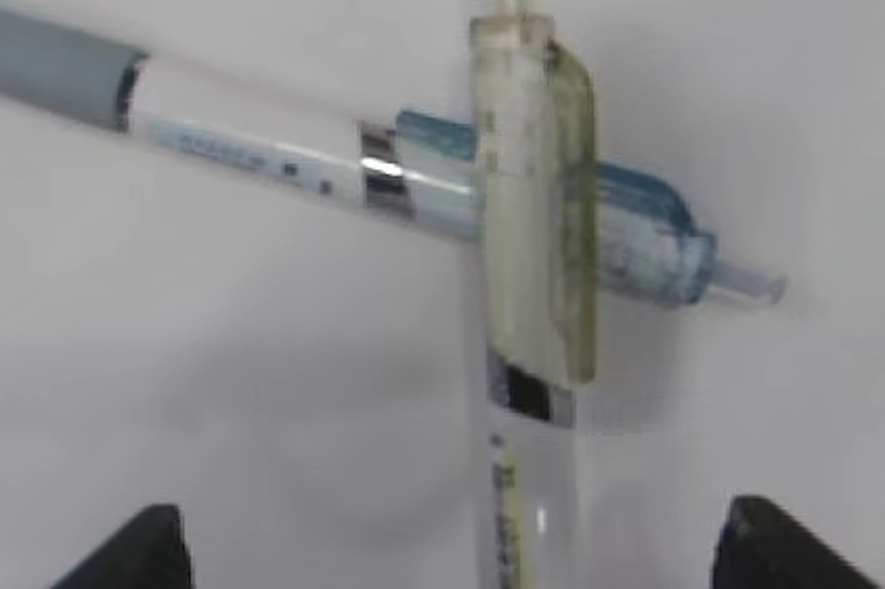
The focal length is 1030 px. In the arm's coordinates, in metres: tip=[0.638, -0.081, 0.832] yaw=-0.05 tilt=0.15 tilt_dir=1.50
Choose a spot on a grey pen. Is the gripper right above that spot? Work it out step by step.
Grey pen: at (403, 170)
Spot straight below the gripper: (441, 409)
Gap right in the picture ≈ -0.005 m
Gap up in the picture ≈ 0.038 m
Picture right, in the arm's axes = (cos(yaw), sin(yaw)) = (cos(-0.05), sin(-0.05)) = (0.999, -0.050)
Picture up, in the arm's axes = (-sin(yaw), cos(yaw)) = (0.050, 0.999)
Move = gap right × picture right + gap up × picture up = -0.005 × (0.999, -0.050) + 0.038 × (0.050, 0.999) = (-0.003, 0.038) m
Target = tip + move = (0.638, -0.081) + (-0.003, 0.038) = (0.635, -0.043) m
Length of the move = √((-0.003)² + 0.038²) = 0.038 m
Lined up (within 0.02 m)? 0.038 ≥ 0.02, so no
